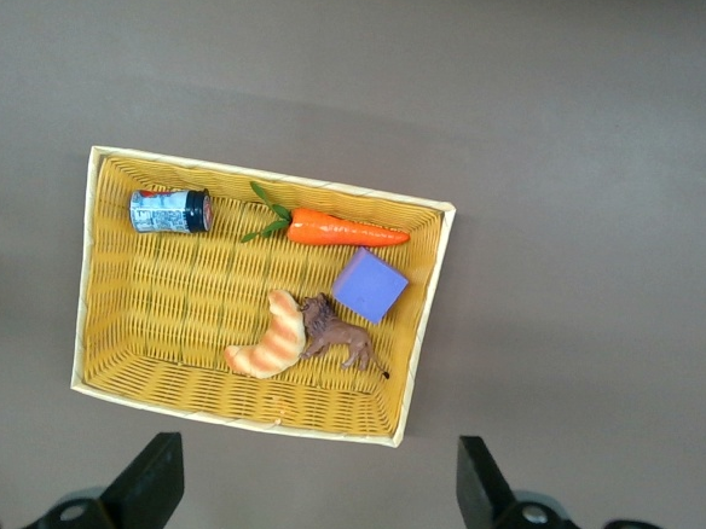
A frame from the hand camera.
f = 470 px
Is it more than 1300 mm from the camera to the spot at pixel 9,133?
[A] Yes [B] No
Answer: B
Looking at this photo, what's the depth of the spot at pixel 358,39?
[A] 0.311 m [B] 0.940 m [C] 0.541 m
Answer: C
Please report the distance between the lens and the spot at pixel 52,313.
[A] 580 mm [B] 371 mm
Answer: A
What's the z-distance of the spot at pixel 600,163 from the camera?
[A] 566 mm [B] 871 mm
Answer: A
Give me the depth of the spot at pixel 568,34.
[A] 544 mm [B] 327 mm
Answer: A
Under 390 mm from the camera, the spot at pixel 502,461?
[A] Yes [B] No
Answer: B
